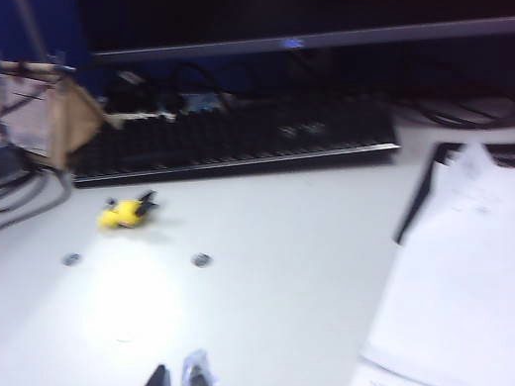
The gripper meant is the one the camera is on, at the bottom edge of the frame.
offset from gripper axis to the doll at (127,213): 10.5 cm to the left; 20.6 cm down
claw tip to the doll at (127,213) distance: 43.3 cm
